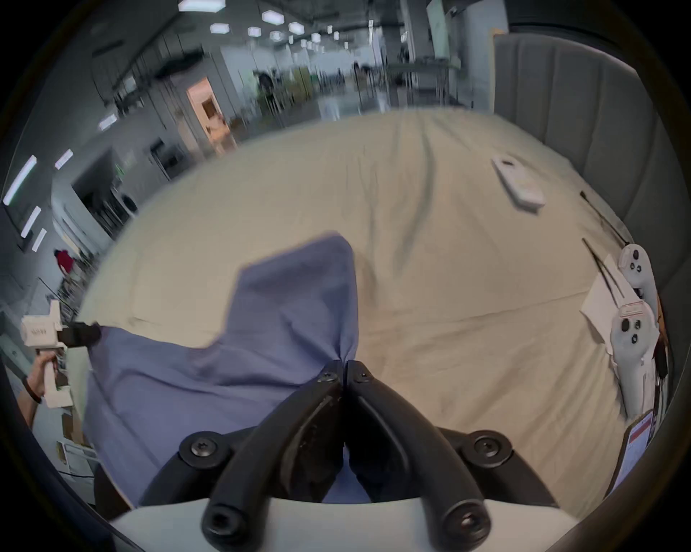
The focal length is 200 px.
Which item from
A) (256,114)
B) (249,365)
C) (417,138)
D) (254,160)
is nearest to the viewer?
(249,365)

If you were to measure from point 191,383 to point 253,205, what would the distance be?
27.6 centimetres

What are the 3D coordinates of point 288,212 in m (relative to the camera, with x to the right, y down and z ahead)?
(-0.080, -0.088, 0.267)

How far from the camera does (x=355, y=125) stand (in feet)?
1.50

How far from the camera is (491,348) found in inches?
4.87

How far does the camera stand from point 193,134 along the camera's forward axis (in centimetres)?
456.6

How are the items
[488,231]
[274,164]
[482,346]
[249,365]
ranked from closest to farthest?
1. [482,346]
2. [249,365]
3. [488,231]
4. [274,164]

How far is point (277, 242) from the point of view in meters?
0.24

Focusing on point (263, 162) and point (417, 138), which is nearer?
point (417, 138)

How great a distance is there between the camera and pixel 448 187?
229mm

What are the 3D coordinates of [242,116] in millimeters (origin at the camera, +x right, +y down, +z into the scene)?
(-3086, -4764, 4321)

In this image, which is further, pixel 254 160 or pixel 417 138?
pixel 254 160

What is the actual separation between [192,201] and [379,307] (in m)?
0.56

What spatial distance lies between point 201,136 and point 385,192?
8161 millimetres

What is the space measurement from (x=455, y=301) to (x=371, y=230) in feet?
0.37

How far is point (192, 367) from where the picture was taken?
159 millimetres

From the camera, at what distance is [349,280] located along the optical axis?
178mm

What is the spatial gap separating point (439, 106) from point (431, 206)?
2.079ft

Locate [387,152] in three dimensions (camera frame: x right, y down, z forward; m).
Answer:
(0.072, -0.216, 0.311)

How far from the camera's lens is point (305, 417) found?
0.198ft

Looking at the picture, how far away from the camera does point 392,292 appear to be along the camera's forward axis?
169mm

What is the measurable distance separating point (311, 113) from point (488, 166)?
4220mm
